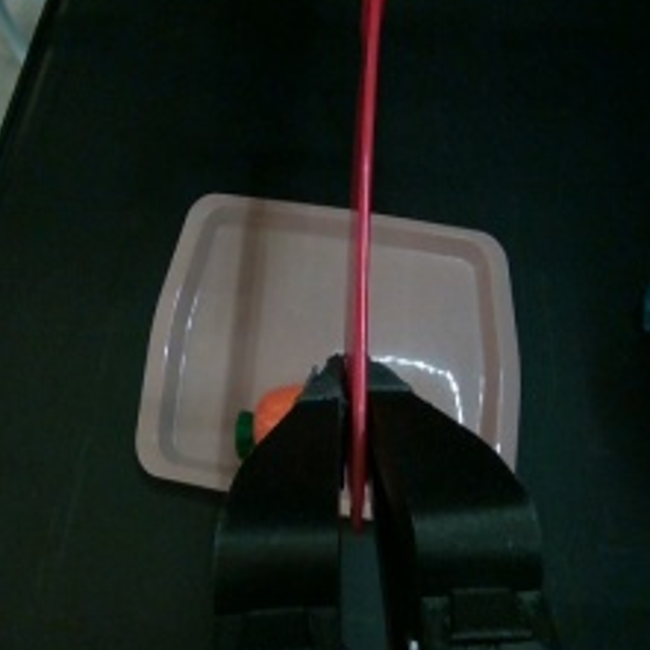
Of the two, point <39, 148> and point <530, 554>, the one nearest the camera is point <530, 554>.
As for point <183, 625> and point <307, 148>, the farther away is point <307, 148>.
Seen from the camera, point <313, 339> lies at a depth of eleven inches.
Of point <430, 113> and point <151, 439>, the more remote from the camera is point <430, 113>.
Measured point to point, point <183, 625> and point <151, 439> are three inches apart.
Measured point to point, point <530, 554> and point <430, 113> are thirteen inches apart.
